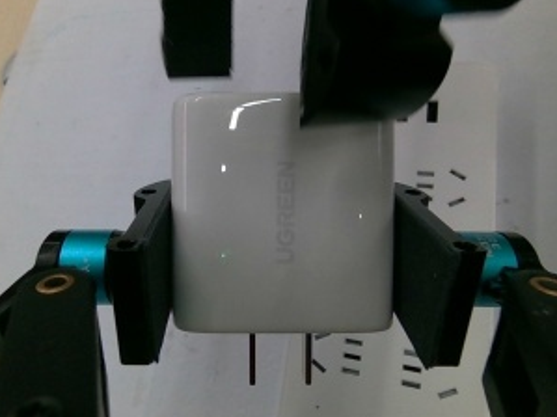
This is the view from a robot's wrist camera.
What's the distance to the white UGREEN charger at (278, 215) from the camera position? 3.0 inches.
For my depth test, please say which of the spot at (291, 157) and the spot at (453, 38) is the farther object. The spot at (453, 38).
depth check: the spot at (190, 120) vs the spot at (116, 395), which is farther The spot at (116, 395).
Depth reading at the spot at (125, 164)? 11.0 inches.
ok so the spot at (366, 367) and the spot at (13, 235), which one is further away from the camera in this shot The spot at (13, 235).
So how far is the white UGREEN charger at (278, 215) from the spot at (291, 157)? 0.4 inches.
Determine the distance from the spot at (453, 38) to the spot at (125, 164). 9.0 inches.
